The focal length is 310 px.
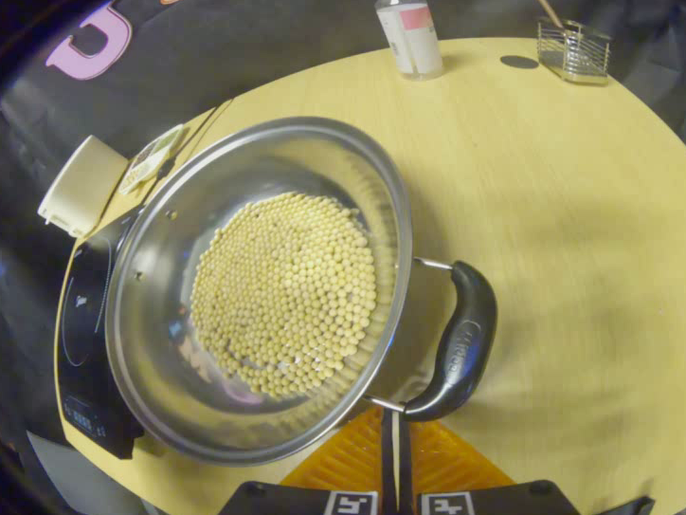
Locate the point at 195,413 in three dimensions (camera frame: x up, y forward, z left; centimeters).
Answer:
(-13.1, 19.0, 12.3)

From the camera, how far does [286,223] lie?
267mm

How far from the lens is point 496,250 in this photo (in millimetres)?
204

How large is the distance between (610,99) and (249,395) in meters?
0.555

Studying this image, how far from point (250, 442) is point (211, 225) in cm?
23.0

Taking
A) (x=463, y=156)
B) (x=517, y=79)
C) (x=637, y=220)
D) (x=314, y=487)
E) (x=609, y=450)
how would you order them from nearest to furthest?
(x=314, y=487) → (x=609, y=450) → (x=637, y=220) → (x=463, y=156) → (x=517, y=79)

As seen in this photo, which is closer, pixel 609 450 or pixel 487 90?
pixel 609 450

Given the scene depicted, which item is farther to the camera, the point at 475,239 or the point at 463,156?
the point at 463,156

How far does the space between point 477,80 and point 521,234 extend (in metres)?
0.277

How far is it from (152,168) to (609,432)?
0.730m

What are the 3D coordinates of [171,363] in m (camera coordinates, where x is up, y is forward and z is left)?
(-0.103, 0.233, 0.164)

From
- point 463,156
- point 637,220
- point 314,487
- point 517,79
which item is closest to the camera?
point 314,487

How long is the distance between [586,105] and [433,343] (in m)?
0.367

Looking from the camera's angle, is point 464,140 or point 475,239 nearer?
point 475,239

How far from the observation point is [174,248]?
0.927ft

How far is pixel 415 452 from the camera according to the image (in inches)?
3.53

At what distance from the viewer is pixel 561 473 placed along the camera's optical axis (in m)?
0.106

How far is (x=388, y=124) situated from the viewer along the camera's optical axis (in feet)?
1.041

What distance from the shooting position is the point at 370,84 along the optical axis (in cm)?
37.8

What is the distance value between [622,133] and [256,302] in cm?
43.0

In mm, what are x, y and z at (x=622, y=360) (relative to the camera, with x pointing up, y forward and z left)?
(-74, 126, -183)

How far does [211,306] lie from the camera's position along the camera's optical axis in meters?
0.261

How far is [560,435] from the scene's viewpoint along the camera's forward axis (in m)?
0.120
